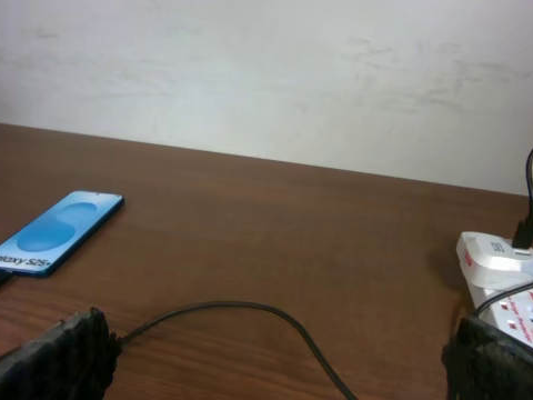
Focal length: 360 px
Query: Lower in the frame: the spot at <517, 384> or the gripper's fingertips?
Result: In the frame, the spot at <517, 384> appears lower than the gripper's fingertips.
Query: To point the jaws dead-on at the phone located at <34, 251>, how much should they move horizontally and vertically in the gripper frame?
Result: The in-plane displacement from the gripper axis to the phone located at <34, 251> amounts to 257 mm left and 130 mm down.
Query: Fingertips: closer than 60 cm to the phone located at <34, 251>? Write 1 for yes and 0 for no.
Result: 1
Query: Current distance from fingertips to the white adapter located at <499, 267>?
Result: The white adapter located at <499, 267> is 306 mm away.
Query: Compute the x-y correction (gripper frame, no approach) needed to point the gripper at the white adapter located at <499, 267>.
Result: The sideways and vertical offset from the gripper's axis to the white adapter located at <499, 267> is 195 mm right and 122 mm down.
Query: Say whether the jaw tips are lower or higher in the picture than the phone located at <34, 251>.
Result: In the picture, the jaw tips appear lower than the phone located at <34, 251>.
